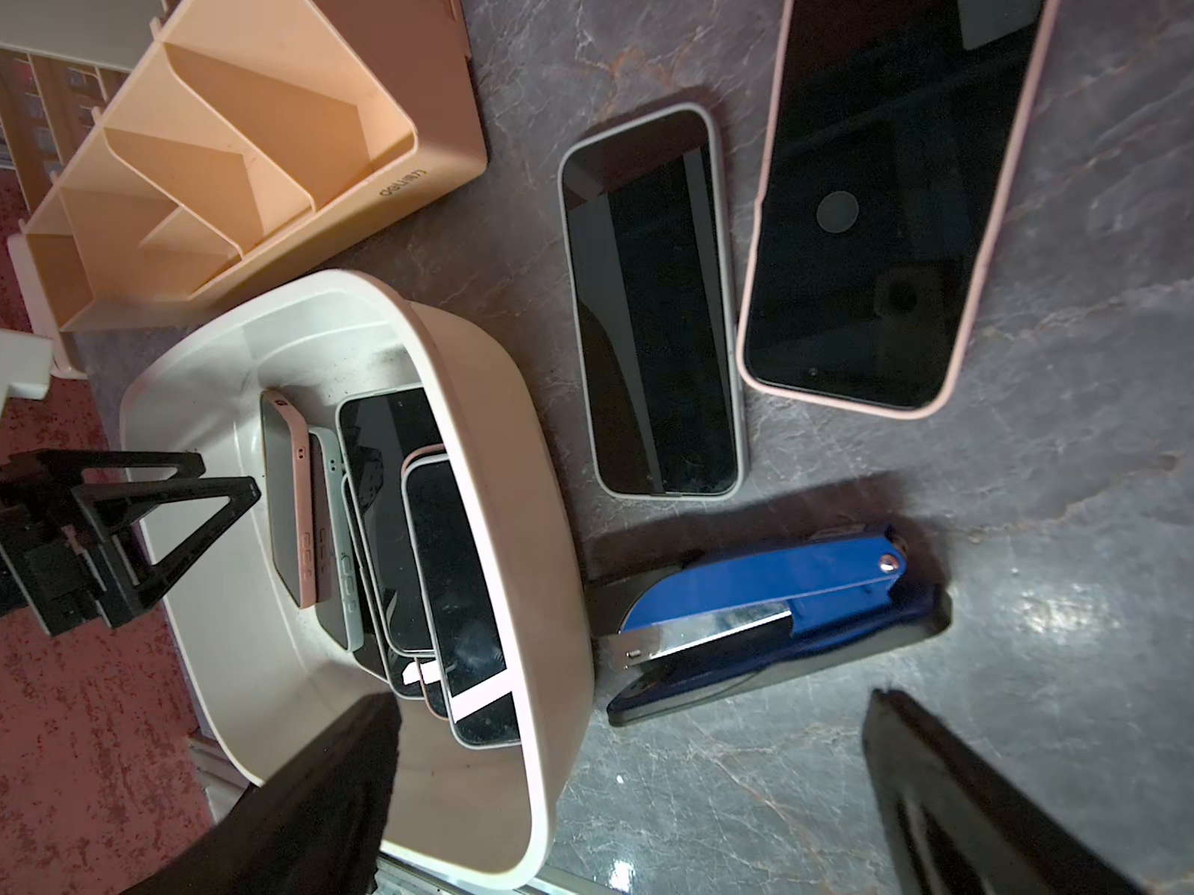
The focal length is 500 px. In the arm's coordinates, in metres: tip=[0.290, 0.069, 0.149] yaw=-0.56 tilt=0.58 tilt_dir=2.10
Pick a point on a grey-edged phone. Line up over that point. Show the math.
Grey-edged phone: at (477, 676)
Spot straight below the gripper: (795, 504)
Gap right in the picture ≈ -0.153 m
Gap up in the picture ≈ -0.106 m
Picture right, in the arm's axes = (cos(yaw), sin(yaw)) = (cos(-0.56), sin(-0.56)) = (0.847, -0.531)
Picture up, in the arm's axes = (-sin(yaw), cos(yaw)) = (0.531, 0.847)
Move = gap right × picture right + gap up × picture up = -0.153 × (0.847, -0.531) + (-0.106) × (0.531, 0.847) = (-0.186, -0.009) m
Target = tip + move = (0.290, 0.069) + (-0.186, -0.009) = (0.104, 0.060) m
Length of the move = √((-0.186)² + (-0.009)²) = 0.186 m
Lined up before moving (within 0.02 m)? 0.186 ≥ 0.02, so no
